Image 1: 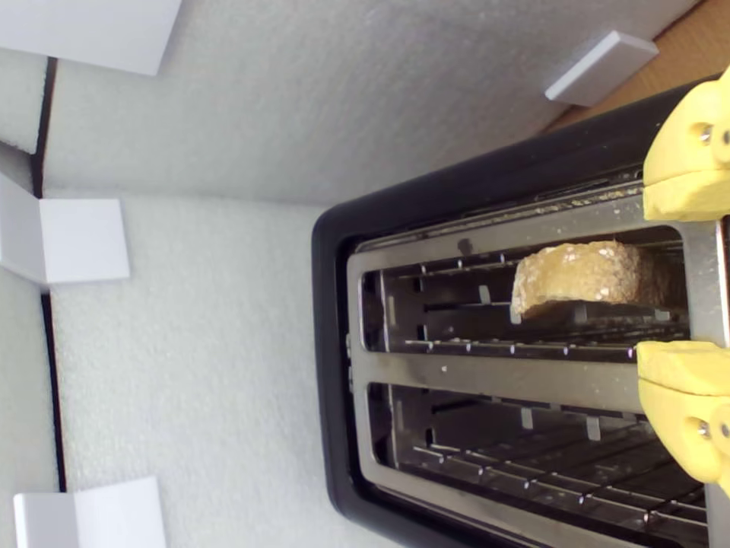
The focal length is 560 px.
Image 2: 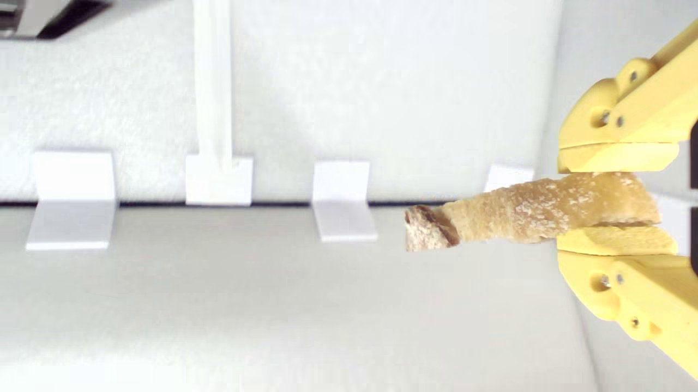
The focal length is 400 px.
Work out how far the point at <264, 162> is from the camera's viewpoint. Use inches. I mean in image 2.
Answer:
18.7
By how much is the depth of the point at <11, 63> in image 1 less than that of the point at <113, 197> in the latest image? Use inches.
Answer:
2.9
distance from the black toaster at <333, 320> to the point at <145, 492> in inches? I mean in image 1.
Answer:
7.1
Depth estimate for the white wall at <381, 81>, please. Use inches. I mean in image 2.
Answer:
18.9
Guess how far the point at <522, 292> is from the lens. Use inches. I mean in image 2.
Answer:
19.6
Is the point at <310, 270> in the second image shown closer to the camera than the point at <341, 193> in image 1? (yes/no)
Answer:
yes
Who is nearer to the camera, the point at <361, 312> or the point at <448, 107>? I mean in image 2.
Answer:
point at <361, 312>
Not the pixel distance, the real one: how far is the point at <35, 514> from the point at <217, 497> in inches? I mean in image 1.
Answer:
4.8
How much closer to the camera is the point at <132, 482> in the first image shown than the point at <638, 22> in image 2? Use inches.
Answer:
2.5
